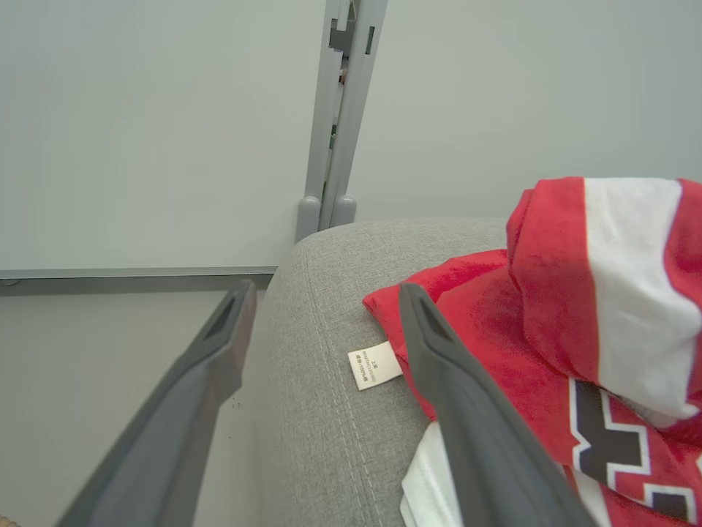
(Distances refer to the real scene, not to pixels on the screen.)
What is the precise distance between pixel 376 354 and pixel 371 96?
0.444 metres

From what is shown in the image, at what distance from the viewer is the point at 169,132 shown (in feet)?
1.634

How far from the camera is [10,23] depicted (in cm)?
36.9

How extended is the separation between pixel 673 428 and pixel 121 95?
23.98 inches

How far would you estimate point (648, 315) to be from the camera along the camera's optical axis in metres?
0.139

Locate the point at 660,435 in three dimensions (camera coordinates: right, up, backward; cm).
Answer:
(12.8, -7.1, -15.6)

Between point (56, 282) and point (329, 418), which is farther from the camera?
point (56, 282)

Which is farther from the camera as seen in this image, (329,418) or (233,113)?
(233,113)

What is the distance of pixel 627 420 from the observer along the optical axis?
6.38 inches

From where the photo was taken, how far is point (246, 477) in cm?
47.0

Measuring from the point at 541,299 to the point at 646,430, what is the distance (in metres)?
0.067

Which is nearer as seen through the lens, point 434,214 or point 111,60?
point 111,60

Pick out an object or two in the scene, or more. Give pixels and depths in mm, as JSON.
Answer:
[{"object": "grey upright post", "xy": [344, 110], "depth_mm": 557}]

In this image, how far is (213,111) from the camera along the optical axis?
498mm

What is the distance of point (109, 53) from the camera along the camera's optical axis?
0.419 m

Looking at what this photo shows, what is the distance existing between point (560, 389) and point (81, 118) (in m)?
0.602

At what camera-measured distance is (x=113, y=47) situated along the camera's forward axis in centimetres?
41.7

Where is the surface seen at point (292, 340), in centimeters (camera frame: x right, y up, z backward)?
(-4.8, -6.4, -29.3)
